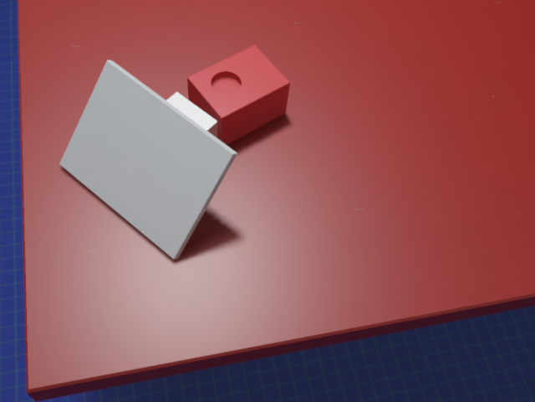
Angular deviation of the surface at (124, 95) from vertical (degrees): 44
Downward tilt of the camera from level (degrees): 59
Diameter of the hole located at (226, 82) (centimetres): 2.6
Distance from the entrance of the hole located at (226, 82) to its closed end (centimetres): 0.7
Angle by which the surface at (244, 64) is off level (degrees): 0
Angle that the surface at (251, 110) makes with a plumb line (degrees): 0
